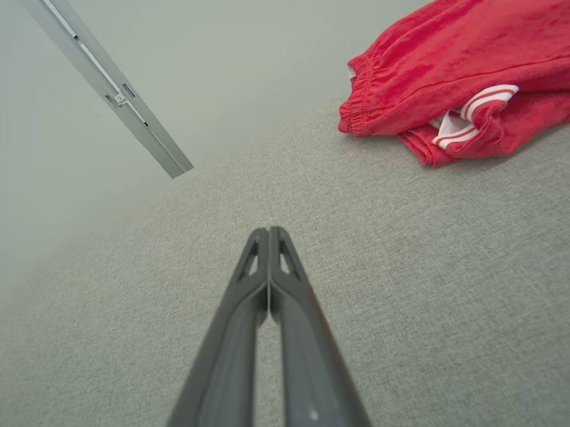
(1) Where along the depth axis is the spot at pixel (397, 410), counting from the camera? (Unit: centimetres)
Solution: 15.1 cm
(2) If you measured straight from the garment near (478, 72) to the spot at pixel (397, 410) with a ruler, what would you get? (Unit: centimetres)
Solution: 22.5 cm
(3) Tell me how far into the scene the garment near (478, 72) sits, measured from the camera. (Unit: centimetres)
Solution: 22.2 cm
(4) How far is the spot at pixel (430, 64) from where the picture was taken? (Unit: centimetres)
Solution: 25.0 cm
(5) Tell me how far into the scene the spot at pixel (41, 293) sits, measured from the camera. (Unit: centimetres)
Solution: 38.3 cm
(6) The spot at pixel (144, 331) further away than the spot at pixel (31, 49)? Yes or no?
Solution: No
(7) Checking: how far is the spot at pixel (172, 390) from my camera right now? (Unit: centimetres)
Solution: 20.0 cm
